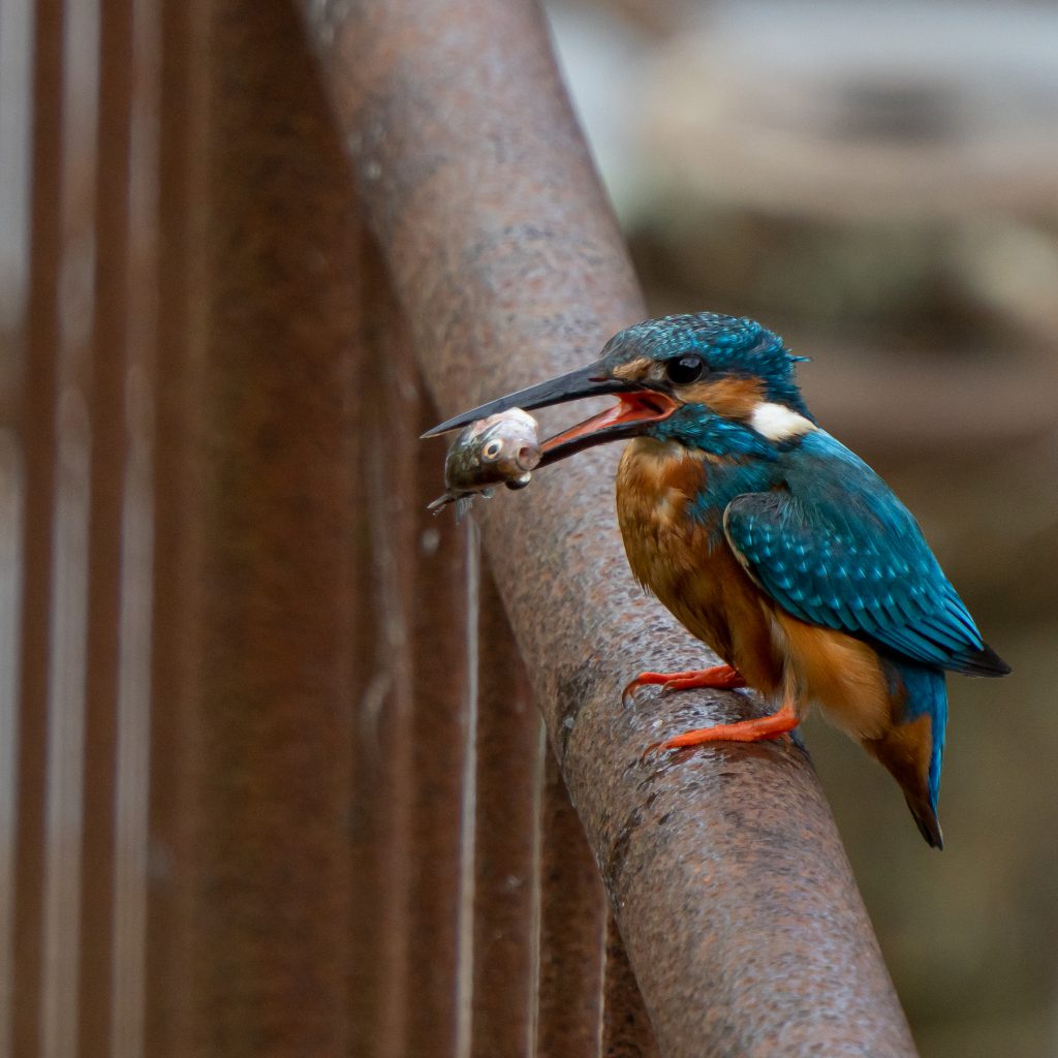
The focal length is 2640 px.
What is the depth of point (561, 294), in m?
0.470
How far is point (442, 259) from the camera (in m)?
0.474
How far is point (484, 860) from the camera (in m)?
0.460
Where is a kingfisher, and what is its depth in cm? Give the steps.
Location: (772, 545)
Edges: (611, 342), (940, 845)
Span in the image = √((940 - 611)² + (845 - 342)²) = 601 px
Physical span ≈ 11.2 cm
Distance from the camera = focal length · physical span / span in the image = 2640 · 11.2 / 601 = 49.2 cm
